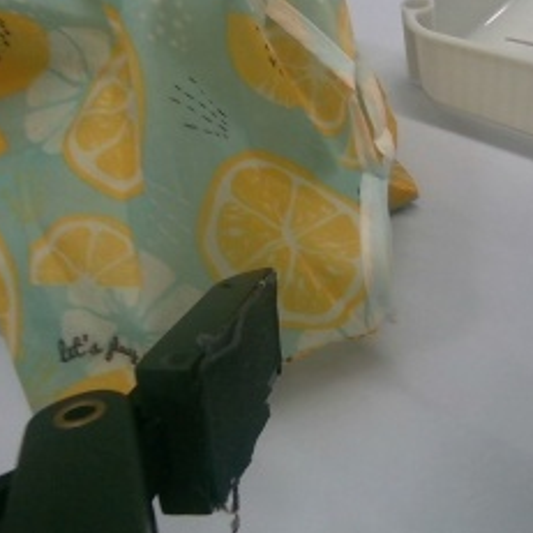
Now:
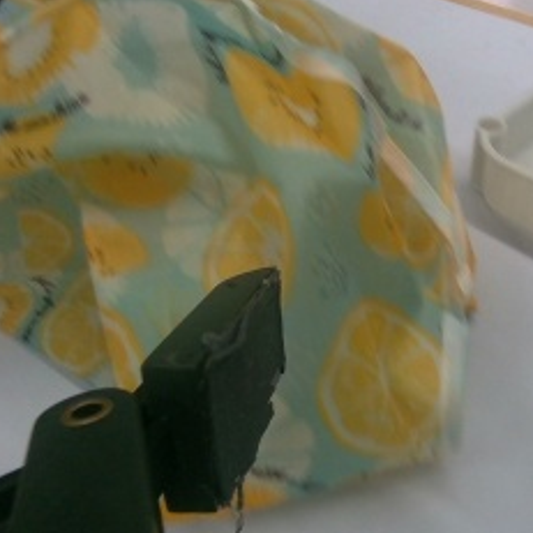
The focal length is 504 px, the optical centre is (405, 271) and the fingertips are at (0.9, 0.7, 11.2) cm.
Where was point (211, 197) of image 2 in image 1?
[74, 72]
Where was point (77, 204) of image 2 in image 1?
out of view
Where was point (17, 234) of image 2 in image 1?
out of view
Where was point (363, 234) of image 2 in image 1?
[238, 67]
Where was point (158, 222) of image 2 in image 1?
[18, 109]
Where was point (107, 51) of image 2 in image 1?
out of view
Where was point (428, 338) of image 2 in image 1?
[343, 200]
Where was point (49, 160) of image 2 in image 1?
out of view
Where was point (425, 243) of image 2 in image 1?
[332, 107]
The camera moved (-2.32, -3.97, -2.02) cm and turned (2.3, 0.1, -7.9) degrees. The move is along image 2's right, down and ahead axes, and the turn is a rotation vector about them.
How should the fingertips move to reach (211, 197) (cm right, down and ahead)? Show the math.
Match in image 1: (74, 72)
Lens distortion: small
With the camera's turn undone = (74, 72) rotated by (-2.3, -0.1, 7.9) degrees = (107, 52)
Parallax in y = 52 - 197 = -145 px
Pixels from centre = 52 - 271 = -219 px
Depth = (focal length * move down - pixels from centre * move ahead) / parallax = (504 * (-3.97) - (-219) * (-2.02)) / (-145) = (-2000.88 - 442.38) / (-145) = -2443.26 / (-145) = 16.9 cm
Right of the camera = (x - centre x) * depth / focal length = (211 - 405) * 16.9 / 504 = -6.5 cm
Down from the camera = (y - centre y) * depth / focal length = (197 - 271) * 16.9 / 504 = -2.5 cm
Offset = (right, down, depth) - fingertips = (-6.5, -2.5, 16.9) - (0.9, 0.7, 11.2) = (-7.4, -3.2, 5.7) cm
Would the fingertips close on that exact spot? no
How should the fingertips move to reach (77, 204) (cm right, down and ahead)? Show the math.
Match in image 1: out of view, so can't triangulate
Depth ~ 17.0 cm
Right of the camera = (x - centre x) * depth / focal length = (77 - 405) * 17.0 / 504 = -11.1 cm
Down from the camera = (y - centre y) * depth / focal length = (204 - 271) * 17.0 / 504 = -2.3 cm
Offset = (right, down, depth) - fingertips = (-11.1, -2.3, 17.0) - (0.9, 0.7, 11.2) = (-12.0, -3.0, 5.8) cm
Would the fingertips close on that exact spot? no
